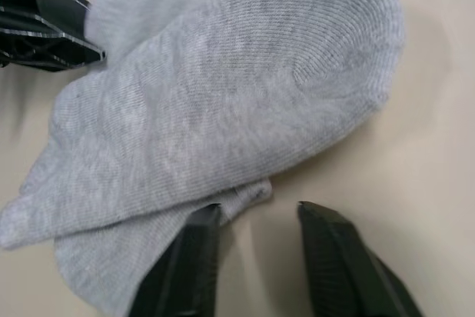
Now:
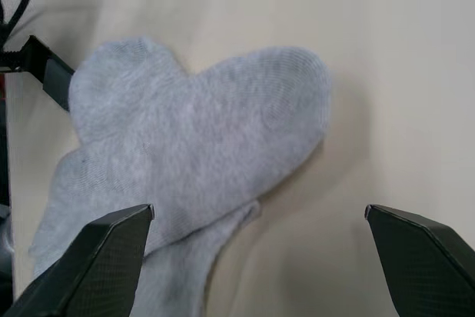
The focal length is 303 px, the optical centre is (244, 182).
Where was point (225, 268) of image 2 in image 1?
[267, 226]
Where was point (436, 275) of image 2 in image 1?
on the gripper
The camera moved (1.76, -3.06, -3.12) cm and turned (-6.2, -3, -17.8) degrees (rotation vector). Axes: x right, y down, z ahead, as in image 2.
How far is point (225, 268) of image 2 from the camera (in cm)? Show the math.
Same point in image 1: (267, 226)
Lens distortion: small
Without the rotation = (267, 226) rotated by (6.2, 3, 17.8) degrees = (273, 201)
Parallax in y = 201 - 268 = -67 px
Pixels from centre = 201 - 182 = 19 px
Depth = (focal length * move down - pixels from centre * move ahead) / parallax = (303 * (-3.06) - 19 * (-3.12)) / (-67) = (-927.18 - (-59.28)) / (-67) = -867.9 / (-67) = 13.0 cm
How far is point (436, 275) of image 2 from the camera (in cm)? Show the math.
Same point in image 1: it moves with the camera, so can't triangulate
Estimated depth ~ 6.7 cm
